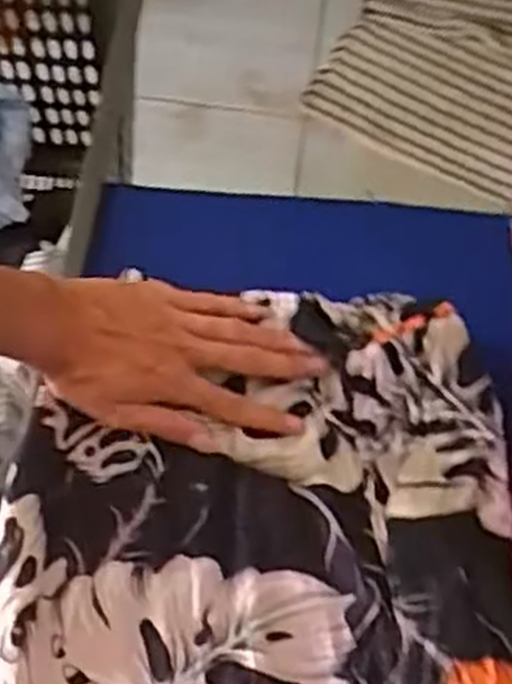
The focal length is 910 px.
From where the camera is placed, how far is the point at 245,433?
563 millimetres

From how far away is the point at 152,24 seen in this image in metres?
1.705

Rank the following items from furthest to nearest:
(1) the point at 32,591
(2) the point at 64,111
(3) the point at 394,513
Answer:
(2) the point at 64,111, (3) the point at 394,513, (1) the point at 32,591

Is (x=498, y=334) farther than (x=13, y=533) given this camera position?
Yes

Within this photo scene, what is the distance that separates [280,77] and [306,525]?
1.219m

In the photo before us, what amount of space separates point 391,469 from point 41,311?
0.745 ft

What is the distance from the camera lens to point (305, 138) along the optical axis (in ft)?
5.270

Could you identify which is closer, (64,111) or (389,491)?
(389,491)

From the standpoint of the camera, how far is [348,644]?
20.47 inches

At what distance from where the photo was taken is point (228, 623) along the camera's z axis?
0.512 metres

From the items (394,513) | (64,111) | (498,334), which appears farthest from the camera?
(64,111)

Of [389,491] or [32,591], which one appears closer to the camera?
[32,591]

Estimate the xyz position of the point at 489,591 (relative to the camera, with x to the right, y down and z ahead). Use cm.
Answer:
(13.5, 14.4, 52.1)

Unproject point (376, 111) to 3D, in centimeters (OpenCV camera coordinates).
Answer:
(19.5, -37.1, 161.5)

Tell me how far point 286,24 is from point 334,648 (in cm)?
133.5

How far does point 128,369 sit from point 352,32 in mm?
1250

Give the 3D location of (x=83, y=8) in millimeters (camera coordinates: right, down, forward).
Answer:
(-155, -291, 856)

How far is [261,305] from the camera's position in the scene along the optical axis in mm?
579

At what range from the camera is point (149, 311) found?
557 millimetres

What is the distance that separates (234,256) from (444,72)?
1084mm

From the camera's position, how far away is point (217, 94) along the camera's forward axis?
161.1 centimetres

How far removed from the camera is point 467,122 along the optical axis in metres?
1.616

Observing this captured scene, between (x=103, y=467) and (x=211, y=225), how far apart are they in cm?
19.8
